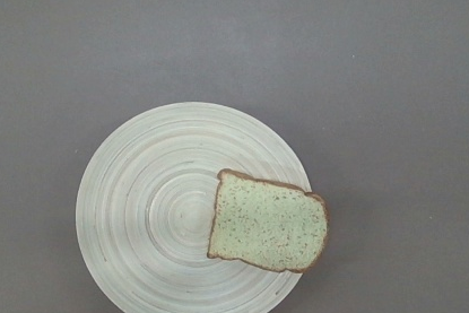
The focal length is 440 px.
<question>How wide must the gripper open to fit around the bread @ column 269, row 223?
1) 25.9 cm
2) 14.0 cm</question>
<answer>2</answer>
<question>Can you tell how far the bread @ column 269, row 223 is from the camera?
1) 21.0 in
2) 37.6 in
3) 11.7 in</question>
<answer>1</answer>
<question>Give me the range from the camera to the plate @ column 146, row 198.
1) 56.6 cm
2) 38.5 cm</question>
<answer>1</answer>
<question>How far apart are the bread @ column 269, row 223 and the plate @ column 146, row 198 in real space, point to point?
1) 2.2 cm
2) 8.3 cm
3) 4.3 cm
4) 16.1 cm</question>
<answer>4</answer>
